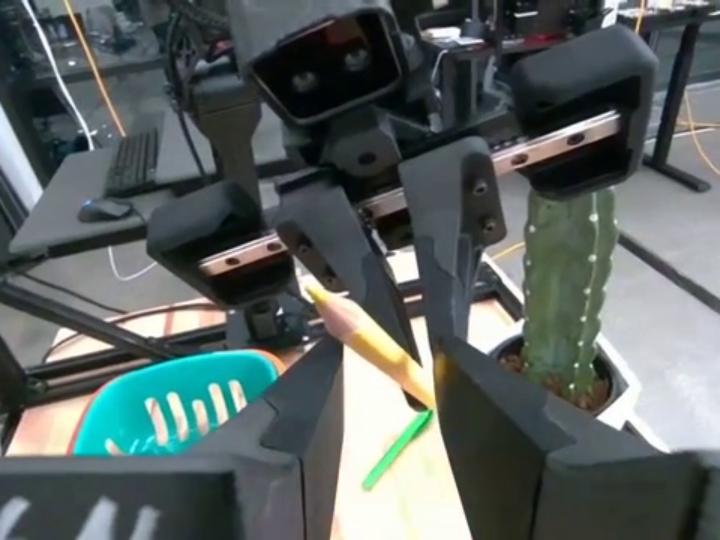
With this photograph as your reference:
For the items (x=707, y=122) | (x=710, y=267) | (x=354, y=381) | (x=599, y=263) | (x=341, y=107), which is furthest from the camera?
(x=707, y=122)

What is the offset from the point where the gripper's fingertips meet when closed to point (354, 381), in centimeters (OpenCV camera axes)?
(-1.5, 13.5, 55.9)

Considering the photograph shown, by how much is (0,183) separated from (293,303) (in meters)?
2.915

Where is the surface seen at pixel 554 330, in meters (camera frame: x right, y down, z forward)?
(0.166, 0.052, 0.421)

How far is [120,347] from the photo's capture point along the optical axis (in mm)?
664

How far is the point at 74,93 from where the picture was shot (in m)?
3.197

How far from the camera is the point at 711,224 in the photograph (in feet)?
8.575

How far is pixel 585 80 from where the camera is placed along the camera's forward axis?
0.571 feet

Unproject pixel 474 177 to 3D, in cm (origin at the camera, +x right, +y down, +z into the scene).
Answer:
(4.2, -3.4, 17.9)

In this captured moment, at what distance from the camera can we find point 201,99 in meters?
0.468

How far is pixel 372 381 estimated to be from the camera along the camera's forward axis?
2.183 ft

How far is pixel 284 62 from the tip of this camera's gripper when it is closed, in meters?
0.104

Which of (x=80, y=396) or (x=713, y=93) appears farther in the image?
(x=713, y=93)

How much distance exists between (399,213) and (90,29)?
3.795 metres

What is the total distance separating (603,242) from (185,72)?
1.290 ft

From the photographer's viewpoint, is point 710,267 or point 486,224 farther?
point 710,267

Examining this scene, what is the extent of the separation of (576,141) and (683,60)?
11.234 ft

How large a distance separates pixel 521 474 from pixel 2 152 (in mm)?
3648

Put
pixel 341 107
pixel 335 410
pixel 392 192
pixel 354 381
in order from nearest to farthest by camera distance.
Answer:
pixel 335 410
pixel 341 107
pixel 392 192
pixel 354 381

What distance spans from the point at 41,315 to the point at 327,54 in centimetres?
62.0

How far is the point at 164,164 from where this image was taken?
1.079 m

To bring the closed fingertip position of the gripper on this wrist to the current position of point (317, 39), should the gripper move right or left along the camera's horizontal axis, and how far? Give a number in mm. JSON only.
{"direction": "left", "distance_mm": 22}

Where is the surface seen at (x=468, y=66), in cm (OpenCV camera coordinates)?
(53.0, -99.4, 238.7)

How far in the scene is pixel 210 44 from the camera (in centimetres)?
43.2

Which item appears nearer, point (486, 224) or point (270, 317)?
point (486, 224)

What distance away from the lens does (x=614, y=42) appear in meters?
0.177

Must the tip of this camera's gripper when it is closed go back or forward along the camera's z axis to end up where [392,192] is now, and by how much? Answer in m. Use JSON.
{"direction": "forward", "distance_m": 0.088}
